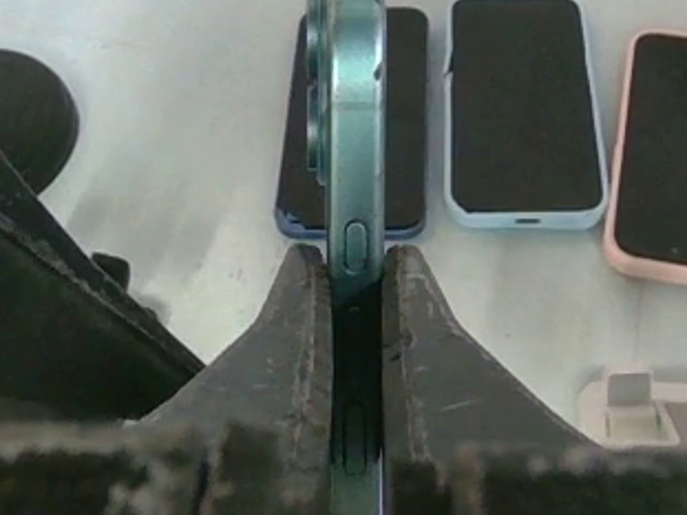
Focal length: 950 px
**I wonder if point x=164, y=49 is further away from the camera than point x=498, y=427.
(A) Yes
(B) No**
(A) Yes

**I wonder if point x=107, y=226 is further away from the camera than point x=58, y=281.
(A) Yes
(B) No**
(A) Yes

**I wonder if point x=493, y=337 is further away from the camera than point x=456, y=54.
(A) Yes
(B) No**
(B) No

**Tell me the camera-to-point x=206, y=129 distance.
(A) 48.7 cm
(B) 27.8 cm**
(A) 48.7 cm

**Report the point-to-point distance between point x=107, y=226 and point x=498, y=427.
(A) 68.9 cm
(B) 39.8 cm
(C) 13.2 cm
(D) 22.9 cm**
(B) 39.8 cm

